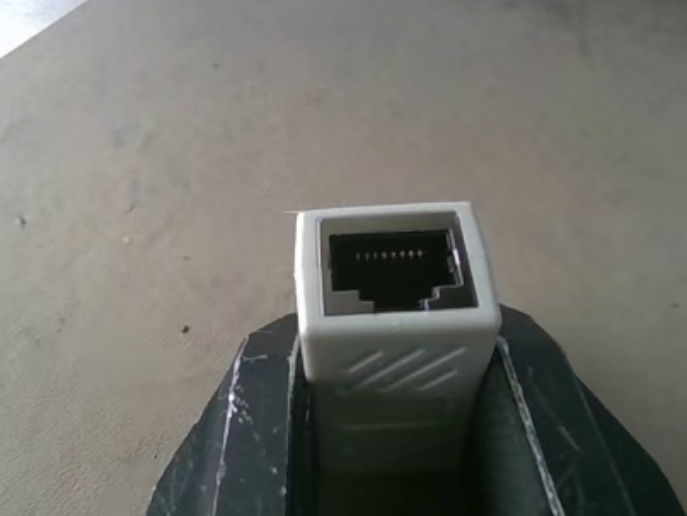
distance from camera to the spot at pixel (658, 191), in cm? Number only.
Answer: 12.4
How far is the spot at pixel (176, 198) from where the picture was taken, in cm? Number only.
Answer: 12.5
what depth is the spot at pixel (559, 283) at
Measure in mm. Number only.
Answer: 110
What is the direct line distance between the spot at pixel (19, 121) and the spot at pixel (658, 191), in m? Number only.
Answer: 0.127
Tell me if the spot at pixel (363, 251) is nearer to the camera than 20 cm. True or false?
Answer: True
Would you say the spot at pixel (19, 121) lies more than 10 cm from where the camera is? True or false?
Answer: True
